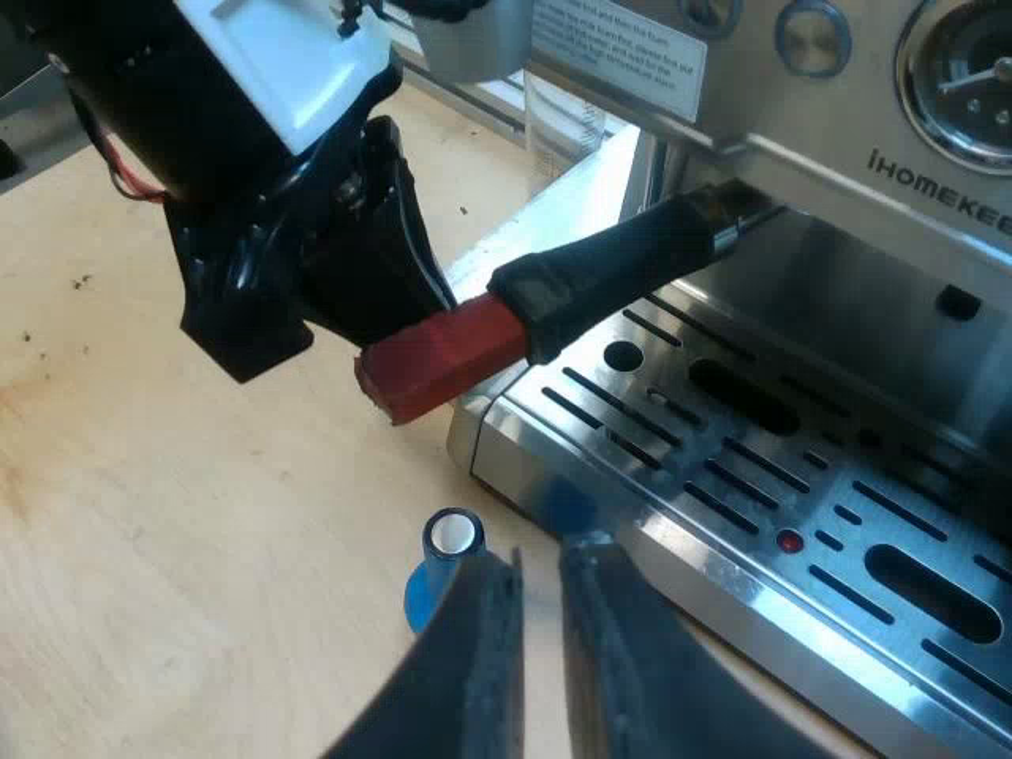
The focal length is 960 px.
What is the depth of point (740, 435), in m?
0.429
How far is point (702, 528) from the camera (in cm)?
40.1
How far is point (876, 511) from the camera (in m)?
0.407
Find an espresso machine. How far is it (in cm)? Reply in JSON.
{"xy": [886, 174], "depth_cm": 24.4}
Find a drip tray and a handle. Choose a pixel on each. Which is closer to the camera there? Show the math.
Drip tray: pixel (758, 459), depth ≈ 42.3 cm
Handle: pixel (617, 269), depth ≈ 29.1 cm
Compare the depths: 29.1 < 42.3
Answer: handle
